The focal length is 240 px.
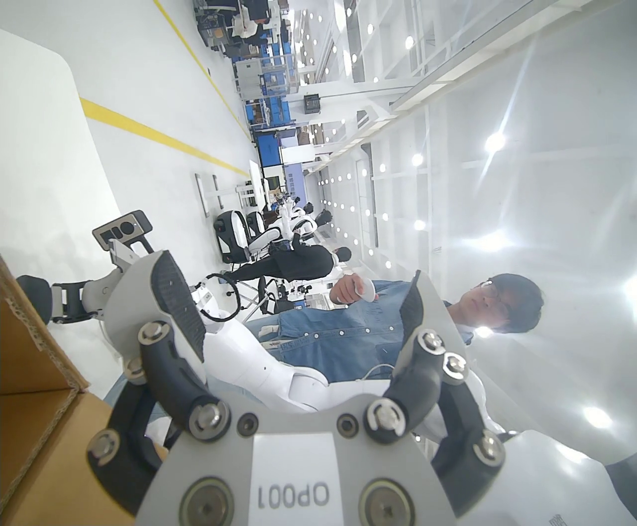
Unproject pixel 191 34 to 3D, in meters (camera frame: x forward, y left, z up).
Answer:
(3.160, 1.587, 3.191)

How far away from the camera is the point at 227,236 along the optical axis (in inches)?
122.24

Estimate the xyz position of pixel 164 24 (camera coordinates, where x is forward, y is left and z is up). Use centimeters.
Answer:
(232.1, 147.8, 249.6)

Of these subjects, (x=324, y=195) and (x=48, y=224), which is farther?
(x=324, y=195)

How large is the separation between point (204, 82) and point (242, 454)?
4.665 m

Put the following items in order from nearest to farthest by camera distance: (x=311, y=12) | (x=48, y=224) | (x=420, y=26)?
(x=48, y=224) < (x=420, y=26) < (x=311, y=12)

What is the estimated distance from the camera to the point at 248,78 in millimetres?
5986

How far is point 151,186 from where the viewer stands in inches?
71.84

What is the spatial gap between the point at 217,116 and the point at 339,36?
178.35 inches

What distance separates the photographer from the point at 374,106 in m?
6.065

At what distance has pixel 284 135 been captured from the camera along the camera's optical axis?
23.126 ft

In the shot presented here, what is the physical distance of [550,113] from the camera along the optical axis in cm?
299.1

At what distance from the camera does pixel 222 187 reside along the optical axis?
3709 mm

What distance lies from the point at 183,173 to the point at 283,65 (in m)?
5.300

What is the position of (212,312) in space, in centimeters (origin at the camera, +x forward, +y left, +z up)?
(41.9, 15.9, -9.4)

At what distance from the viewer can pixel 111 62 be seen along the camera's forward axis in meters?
1.457

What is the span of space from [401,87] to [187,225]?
20.217 ft

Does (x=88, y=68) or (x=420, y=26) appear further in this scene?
(x=420, y=26)

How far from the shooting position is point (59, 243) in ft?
1.177

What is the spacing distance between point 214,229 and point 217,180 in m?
0.906

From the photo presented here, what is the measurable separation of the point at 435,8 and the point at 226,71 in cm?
442.8

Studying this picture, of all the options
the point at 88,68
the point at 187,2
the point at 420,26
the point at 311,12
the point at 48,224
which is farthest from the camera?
the point at 311,12

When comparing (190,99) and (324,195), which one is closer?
(190,99)
